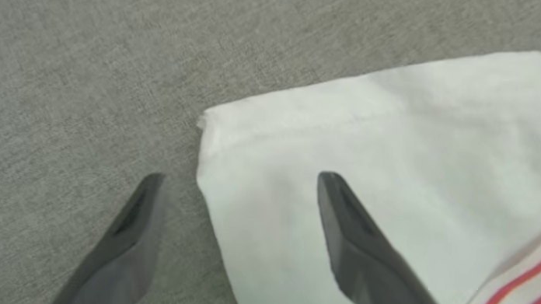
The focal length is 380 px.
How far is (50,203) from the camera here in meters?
0.132

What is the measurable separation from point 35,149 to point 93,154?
0.023m

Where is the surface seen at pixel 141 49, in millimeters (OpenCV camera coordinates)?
(-50, -40, 143)

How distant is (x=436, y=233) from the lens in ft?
0.452

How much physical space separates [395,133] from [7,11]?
0.160m

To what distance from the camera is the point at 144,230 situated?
3.24 inches

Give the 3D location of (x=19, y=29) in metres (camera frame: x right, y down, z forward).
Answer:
(-0.100, -0.049, 0.142)

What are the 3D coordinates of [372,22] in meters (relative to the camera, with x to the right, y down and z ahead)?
(0.039, -0.049, 0.150)

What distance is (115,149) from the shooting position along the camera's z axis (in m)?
0.137

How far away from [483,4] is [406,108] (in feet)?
0.177

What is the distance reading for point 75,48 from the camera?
142mm

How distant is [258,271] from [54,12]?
0.129 metres

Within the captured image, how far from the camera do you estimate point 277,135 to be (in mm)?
140

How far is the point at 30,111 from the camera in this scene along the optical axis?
0.137 metres

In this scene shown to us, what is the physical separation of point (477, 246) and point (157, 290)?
113 mm

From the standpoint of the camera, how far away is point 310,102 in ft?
0.466

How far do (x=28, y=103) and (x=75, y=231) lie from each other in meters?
0.053

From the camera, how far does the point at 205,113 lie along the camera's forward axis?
0.457ft
